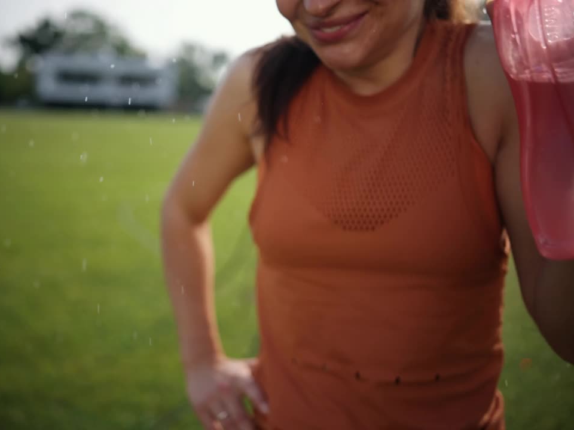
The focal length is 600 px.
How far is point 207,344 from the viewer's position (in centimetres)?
106

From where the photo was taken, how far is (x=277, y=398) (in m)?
0.88

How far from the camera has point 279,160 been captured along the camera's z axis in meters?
0.87

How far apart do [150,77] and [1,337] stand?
2776 cm

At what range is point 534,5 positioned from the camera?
0.54 meters

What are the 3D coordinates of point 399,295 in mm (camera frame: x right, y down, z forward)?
(146, 104, 778)

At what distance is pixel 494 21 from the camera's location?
57 cm

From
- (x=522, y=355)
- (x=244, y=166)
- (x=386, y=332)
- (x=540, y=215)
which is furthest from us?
(x=522, y=355)

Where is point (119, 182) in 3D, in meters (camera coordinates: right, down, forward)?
(-2.35, -0.46, 8.27)

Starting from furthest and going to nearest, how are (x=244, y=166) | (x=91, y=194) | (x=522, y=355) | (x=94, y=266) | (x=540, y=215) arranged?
(x=91, y=194) > (x=94, y=266) > (x=522, y=355) > (x=244, y=166) > (x=540, y=215)

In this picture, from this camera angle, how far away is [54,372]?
96.9 inches

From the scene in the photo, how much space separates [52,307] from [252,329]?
3.76 feet

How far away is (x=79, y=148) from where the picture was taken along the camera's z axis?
12882 mm

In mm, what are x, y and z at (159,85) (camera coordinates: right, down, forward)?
(-6793, -6886, 31419)

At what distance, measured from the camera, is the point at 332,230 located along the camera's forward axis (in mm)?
798

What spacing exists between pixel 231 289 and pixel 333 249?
2.90 meters

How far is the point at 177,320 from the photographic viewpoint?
41.8 inches

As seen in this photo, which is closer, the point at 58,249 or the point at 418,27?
the point at 418,27

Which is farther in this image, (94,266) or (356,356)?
(94,266)

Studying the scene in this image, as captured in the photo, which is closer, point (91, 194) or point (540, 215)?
point (540, 215)

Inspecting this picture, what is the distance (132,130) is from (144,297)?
16.5m

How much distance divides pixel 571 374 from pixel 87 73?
1122 inches

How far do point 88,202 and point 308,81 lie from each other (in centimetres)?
624
